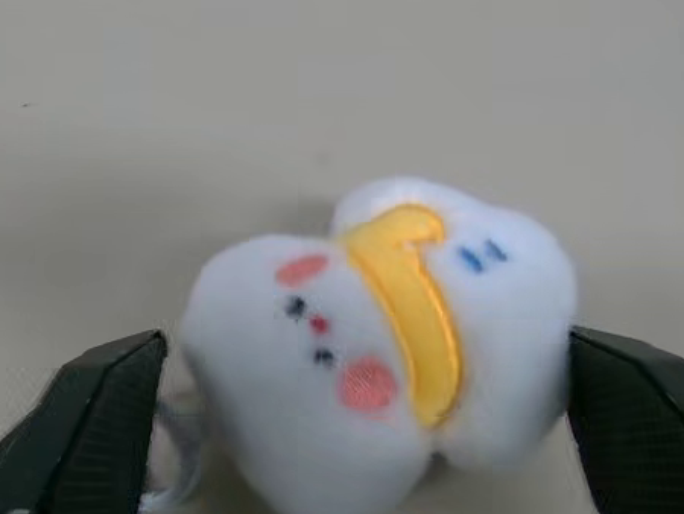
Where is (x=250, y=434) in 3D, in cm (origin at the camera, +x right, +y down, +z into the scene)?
(-1.4, 2.7, 8.8)

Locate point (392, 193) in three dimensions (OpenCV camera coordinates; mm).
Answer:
(9, -11, 109)

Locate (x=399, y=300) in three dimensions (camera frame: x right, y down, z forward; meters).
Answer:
(0.009, 0.007, 0.092)

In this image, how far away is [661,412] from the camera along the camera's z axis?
0.242 ft

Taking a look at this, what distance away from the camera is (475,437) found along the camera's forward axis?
0.09 m

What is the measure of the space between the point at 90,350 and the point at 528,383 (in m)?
0.07

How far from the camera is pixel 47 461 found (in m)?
0.06

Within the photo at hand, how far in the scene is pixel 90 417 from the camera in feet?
0.22

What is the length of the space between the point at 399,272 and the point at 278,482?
0.120 ft

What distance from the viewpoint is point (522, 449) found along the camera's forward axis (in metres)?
0.09

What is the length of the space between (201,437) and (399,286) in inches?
1.63

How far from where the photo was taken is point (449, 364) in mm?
92

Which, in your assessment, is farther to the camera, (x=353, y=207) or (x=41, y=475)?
(x=353, y=207)

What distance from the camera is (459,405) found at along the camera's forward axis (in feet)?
0.31

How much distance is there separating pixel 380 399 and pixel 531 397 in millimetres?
23

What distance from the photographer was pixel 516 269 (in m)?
0.10

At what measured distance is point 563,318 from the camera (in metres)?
0.10

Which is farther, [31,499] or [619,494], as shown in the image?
[619,494]

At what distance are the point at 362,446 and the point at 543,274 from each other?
1.54 inches

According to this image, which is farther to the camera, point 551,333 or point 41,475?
point 551,333

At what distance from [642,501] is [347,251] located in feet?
0.17
